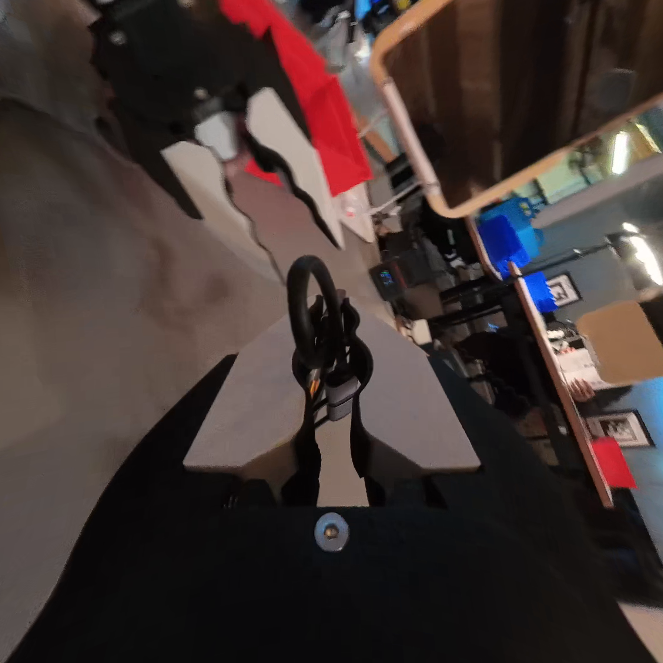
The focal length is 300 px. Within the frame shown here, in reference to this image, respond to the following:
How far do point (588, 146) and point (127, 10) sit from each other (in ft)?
16.426

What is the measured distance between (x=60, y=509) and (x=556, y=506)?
25.3cm

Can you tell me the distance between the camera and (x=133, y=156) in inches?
6.37

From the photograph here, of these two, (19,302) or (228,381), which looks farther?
(19,302)

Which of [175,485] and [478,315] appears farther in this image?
[478,315]

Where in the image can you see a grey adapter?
[340, 393]

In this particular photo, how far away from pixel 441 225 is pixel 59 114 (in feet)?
9.006

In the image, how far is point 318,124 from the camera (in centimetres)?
53.1

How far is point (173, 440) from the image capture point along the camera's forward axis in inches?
2.79

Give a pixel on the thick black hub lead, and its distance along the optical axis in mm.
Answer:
(306, 300), 86 mm

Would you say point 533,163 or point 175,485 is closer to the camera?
point 175,485

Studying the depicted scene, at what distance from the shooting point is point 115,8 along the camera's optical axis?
14.4cm

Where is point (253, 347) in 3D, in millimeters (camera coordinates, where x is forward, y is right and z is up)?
(100, -26, -5)

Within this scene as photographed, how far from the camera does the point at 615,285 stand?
3081 mm

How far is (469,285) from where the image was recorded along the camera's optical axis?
6.865 feet

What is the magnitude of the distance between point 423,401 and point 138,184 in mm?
333

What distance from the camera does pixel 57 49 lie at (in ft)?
0.803

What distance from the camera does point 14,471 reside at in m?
0.175

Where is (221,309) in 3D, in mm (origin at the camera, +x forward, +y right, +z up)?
(312, -115, 24)
